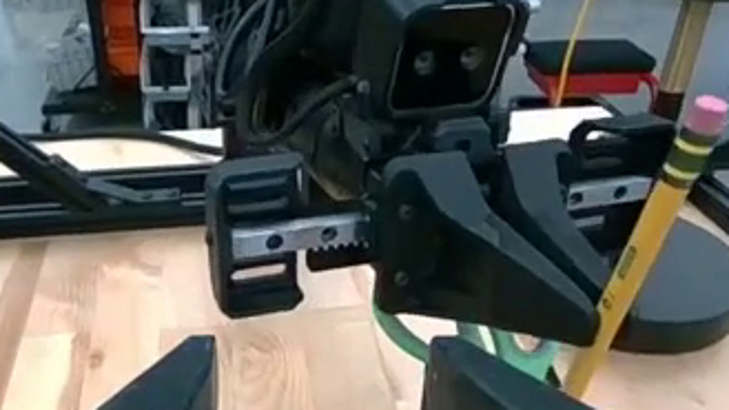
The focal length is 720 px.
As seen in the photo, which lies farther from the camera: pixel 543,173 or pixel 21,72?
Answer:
pixel 21,72
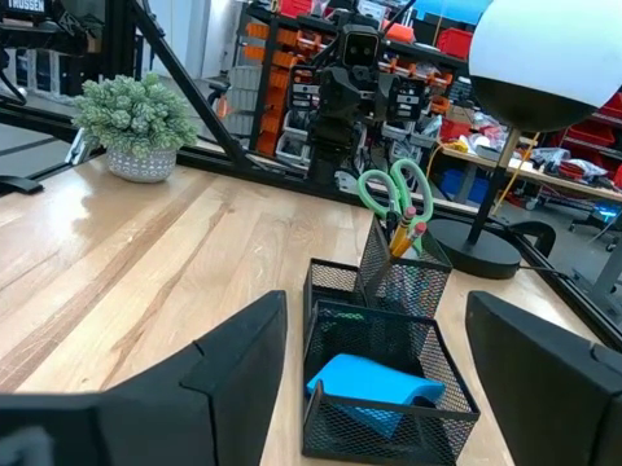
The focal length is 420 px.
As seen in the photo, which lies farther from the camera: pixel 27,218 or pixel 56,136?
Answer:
pixel 56,136
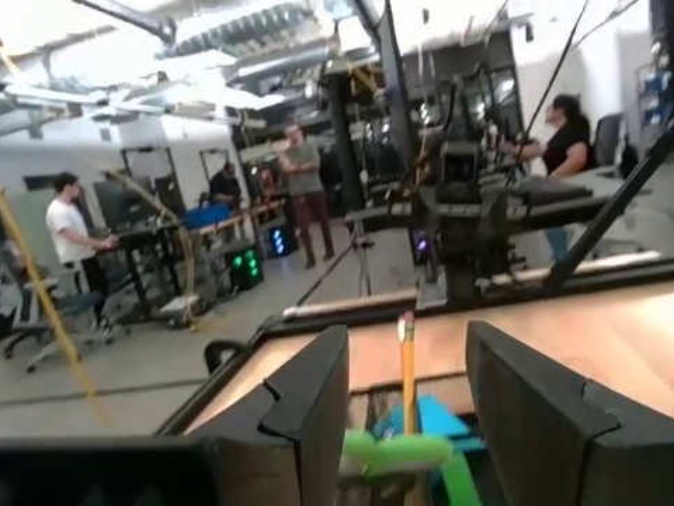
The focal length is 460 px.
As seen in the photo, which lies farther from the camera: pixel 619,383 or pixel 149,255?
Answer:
pixel 149,255
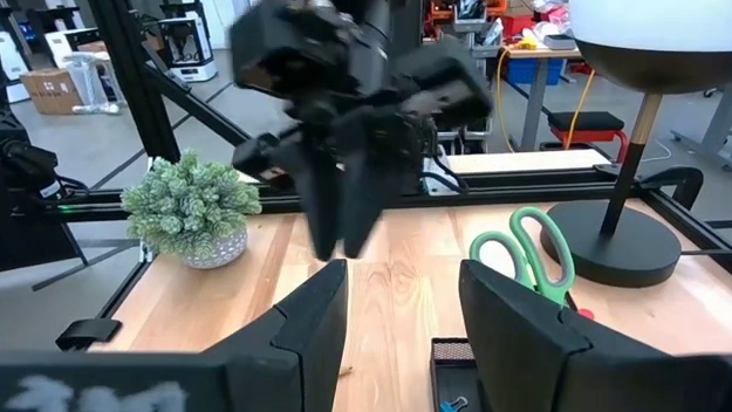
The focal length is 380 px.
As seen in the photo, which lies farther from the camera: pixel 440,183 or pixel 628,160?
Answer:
pixel 440,183
